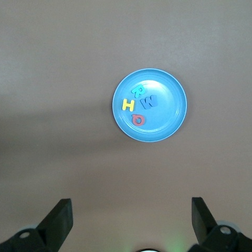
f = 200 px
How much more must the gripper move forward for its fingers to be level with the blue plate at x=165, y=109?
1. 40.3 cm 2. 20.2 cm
1. 40.3 cm
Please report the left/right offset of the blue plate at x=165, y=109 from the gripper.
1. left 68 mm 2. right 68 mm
2. right 68 mm
